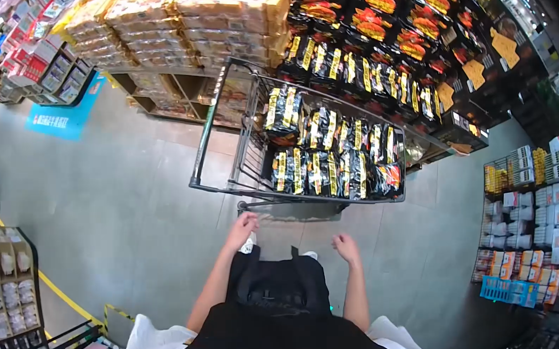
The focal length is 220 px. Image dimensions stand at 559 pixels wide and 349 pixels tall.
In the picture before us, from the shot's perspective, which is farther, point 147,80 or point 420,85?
point 147,80

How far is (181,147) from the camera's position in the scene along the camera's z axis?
1.505 meters

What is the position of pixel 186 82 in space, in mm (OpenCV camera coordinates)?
(-489, -503, 1017)

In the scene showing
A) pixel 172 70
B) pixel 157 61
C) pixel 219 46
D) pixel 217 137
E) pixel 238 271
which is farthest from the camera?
pixel 217 137

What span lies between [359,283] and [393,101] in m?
0.710

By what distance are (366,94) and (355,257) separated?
63.2 cm

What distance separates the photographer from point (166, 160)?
4.770ft

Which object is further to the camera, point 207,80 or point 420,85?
point 207,80

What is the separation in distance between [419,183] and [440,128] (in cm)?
98.5

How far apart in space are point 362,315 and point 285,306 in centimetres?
24.2

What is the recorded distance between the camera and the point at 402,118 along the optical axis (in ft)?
2.784

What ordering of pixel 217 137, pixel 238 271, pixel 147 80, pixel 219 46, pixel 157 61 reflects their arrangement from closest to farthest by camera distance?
pixel 238 271 < pixel 219 46 < pixel 157 61 < pixel 147 80 < pixel 217 137

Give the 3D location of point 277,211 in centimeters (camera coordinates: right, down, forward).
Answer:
(-1.3, 25.4, 149.2)

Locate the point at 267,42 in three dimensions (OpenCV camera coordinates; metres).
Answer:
(-0.034, -0.440, 0.624)

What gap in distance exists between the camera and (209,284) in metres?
0.442

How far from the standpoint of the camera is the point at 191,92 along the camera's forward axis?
1.092 metres

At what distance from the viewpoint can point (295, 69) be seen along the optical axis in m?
0.774

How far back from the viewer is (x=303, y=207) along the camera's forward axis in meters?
1.498

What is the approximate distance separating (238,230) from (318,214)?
102.6 centimetres

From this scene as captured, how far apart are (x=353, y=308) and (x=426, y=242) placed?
147.5cm

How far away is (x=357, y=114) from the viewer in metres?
0.939

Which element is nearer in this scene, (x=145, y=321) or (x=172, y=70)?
(x=145, y=321)

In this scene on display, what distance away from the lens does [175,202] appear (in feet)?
4.576
